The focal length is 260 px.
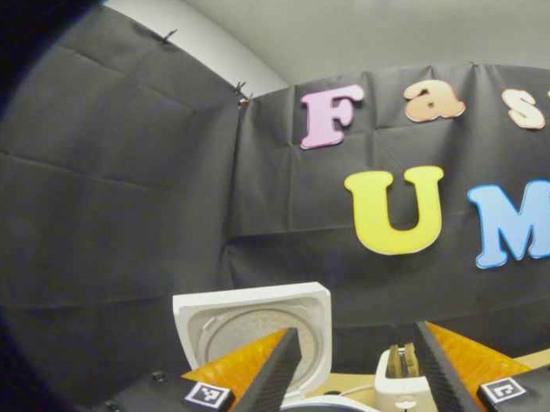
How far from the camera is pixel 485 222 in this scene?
0.607 m

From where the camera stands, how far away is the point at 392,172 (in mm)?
824

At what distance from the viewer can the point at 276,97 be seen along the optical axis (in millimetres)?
1326

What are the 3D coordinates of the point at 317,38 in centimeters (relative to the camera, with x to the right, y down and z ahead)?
(27.8, -208.8, 217.6)

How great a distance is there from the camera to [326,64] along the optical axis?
2540 mm

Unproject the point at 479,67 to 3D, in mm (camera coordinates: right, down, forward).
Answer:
(877, -800, 718)

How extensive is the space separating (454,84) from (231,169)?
1157 mm

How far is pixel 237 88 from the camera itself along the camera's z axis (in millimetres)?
1421

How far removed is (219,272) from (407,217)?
800 mm

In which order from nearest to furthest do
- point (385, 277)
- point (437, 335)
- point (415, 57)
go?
point (437, 335)
point (385, 277)
point (415, 57)

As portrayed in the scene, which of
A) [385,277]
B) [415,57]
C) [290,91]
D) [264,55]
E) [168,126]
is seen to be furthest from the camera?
[264,55]

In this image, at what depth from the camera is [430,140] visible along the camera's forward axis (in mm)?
775

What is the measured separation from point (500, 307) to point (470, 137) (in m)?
0.719

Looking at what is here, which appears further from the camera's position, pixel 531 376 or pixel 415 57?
pixel 415 57

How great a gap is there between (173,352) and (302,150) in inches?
41.41

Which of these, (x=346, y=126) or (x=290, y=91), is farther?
(x=290, y=91)

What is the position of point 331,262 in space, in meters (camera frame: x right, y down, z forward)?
(0.192, 0.224, 0.841)

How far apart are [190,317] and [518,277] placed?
3.031 ft

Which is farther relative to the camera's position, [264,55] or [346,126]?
[264,55]

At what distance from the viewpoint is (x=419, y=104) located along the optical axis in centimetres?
83.7

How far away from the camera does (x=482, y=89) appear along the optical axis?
69.2cm

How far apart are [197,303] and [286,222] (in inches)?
27.79

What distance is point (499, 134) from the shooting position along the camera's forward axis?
0.631 meters
